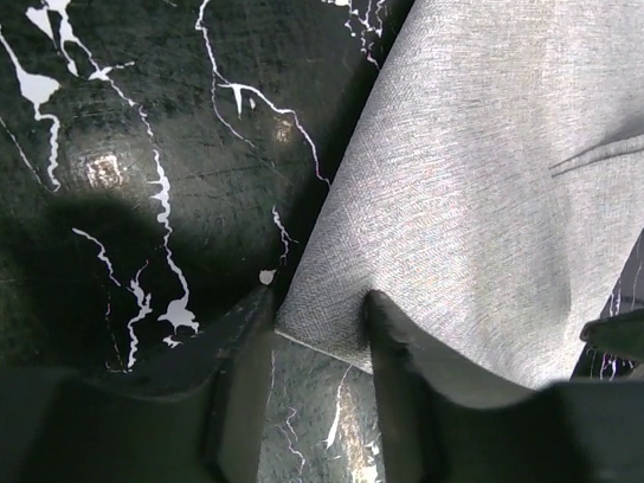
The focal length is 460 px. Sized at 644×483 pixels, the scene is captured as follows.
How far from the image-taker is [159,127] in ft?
0.420

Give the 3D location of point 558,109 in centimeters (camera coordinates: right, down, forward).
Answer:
(12.1, -6.8, 23.3)

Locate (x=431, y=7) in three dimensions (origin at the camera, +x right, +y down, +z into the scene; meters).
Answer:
(0.039, -0.084, 0.163)

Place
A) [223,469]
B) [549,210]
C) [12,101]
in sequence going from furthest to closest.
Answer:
[549,210] → [12,101] → [223,469]

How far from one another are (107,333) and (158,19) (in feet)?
0.284

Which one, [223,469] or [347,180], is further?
[347,180]

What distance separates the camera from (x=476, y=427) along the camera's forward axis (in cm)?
4.8

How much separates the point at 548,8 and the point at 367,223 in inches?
5.76

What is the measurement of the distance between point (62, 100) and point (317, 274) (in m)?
0.085

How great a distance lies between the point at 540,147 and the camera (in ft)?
0.742

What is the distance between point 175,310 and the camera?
139mm

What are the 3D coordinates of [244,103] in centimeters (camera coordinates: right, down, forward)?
(-2.4, -4.2, 14.1)

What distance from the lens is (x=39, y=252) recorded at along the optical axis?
0.116 meters

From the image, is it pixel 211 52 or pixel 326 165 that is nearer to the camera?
pixel 211 52

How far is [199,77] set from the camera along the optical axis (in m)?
0.132

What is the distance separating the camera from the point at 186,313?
141 mm

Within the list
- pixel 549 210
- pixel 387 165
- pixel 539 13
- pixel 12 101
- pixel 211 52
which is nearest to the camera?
pixel 12 101

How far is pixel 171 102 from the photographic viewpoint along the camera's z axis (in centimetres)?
12.9

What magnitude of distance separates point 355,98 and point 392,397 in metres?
0.106

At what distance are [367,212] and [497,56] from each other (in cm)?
9.7

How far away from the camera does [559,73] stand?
22.8cm

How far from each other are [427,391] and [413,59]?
0.125m

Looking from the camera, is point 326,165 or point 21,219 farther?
point 326,165
